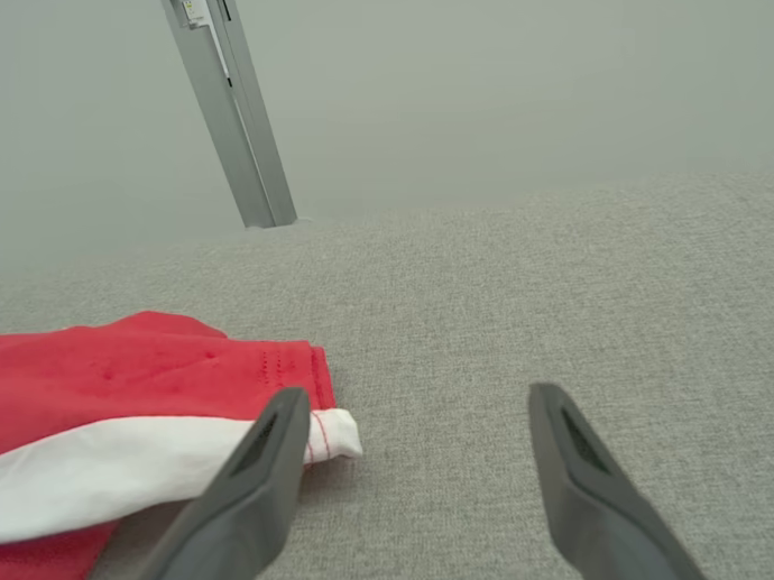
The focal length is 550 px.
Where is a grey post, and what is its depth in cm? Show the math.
Pixel: (224, 92)
Edges: (196, 97), (256, 77)
Span in the image = sqrt((256 - 196)**2 + (97 - 77)**2) = 63 px
Real span ~ 7.4 cm
Depth = focal length * real span / span in the image = 550 * 7.4 / 63 = 64.6 cm
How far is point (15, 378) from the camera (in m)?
0.181
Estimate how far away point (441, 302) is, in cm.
26.8
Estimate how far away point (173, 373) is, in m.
0.191
